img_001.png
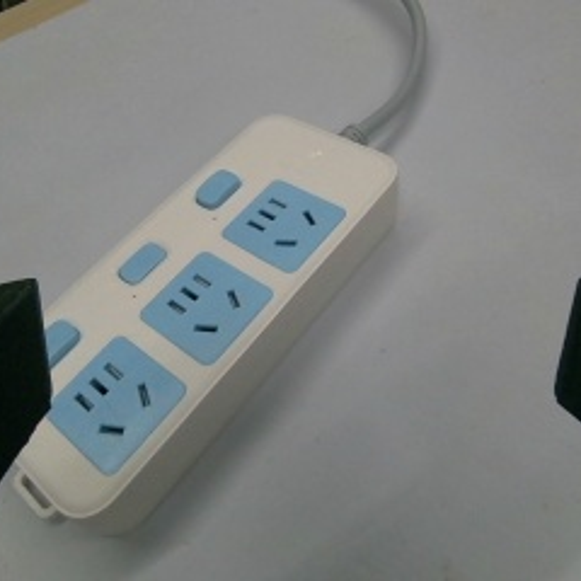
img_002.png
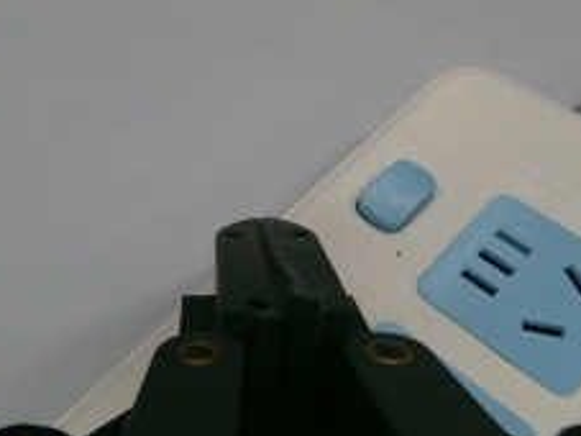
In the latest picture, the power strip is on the right.
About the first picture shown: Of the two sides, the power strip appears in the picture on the left.
